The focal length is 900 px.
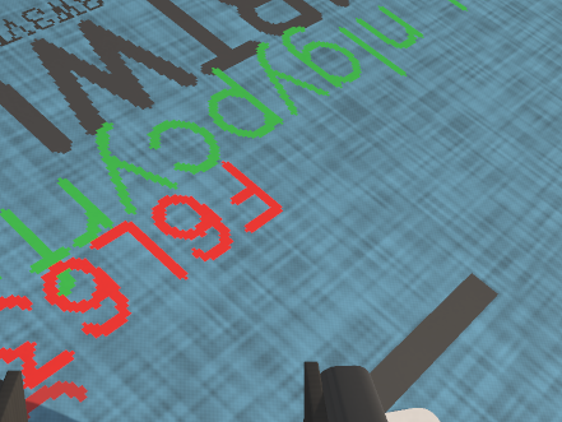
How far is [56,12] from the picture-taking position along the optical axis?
0.191 m

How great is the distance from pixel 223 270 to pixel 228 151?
0.098 feet

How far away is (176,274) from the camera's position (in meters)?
0.153

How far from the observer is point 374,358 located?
6.00 inches

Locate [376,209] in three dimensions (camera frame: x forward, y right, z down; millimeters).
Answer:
(176, 19, 0)

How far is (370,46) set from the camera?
0.212m

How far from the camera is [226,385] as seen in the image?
0.464 feet

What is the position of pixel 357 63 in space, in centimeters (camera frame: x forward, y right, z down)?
(20.6, 1.8, -3.4)

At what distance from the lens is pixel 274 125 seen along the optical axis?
0.185 meters

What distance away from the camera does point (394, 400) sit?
5.82 inches

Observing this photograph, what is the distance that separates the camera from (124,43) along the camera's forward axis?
0.189 meters

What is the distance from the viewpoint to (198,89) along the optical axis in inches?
7.32

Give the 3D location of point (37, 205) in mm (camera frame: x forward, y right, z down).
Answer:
(155, -42, -1)
